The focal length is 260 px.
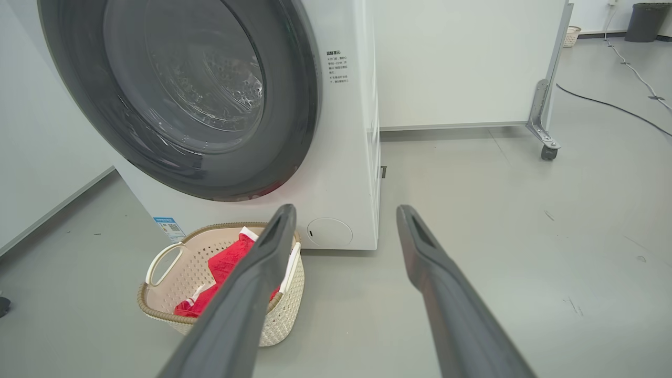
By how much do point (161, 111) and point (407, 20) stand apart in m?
0.77

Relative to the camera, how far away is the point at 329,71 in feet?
1.28

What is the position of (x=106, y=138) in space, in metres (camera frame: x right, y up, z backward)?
(-0.450, 0.131, -0.494)

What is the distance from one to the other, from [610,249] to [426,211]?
0.43 metres

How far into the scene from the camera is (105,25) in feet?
1.31

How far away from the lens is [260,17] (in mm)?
324

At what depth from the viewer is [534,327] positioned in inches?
18.43

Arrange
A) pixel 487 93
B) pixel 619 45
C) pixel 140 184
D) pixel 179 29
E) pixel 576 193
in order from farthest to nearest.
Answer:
pixel 619 45 → pixel 487 93 → pixel 576 193 → pixel 140 184 → pixel 179 29

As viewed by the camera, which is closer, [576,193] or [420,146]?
[576,193]

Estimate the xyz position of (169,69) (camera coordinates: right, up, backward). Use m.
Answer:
(-0.289, 0.236, -0.442)

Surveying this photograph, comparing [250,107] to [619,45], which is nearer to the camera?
[250,107]

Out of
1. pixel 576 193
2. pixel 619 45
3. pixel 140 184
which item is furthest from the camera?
pixel 619 45

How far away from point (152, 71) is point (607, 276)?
98.9 cm

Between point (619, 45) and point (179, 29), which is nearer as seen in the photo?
point (179, 29)

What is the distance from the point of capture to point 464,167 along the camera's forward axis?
3.023 ft

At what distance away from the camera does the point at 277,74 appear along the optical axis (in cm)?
36.9

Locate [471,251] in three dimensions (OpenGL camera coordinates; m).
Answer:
(0.333, -0.112, -0.629)

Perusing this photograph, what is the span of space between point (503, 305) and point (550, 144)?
0.66 metres

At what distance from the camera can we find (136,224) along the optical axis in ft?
2.97

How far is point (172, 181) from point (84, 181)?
2.975 feet

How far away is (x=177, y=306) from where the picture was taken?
0.53 meters

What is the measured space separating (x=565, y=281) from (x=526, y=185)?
1.192 ft

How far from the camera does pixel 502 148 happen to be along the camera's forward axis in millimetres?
985
